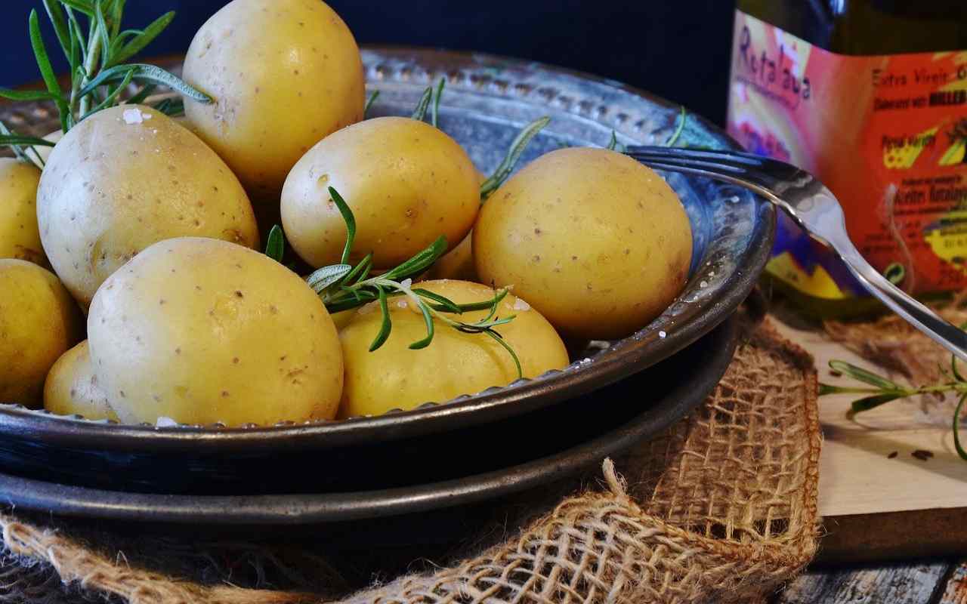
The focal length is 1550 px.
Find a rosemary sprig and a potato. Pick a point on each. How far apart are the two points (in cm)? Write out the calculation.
Rosemary sprig: pixel (393, 285), depth ~ 38.6 cm
Potato: pixel (213, 338), depth ~ 36.1 cm
Offset across the image ~ 4.3 cm
Depth offset = 38.6 - 36.1 = 2.5 cm
Total distance = sqrt(offset across the image**2 + depth offset**2) = sqrt(4.3**2 + 2.5**2) = 5.0 cm
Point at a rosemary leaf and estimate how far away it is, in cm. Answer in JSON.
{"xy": [148, 78], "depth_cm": 42.9}
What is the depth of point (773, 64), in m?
0.539
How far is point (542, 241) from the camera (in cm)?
40.9
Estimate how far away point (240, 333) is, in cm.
36.4
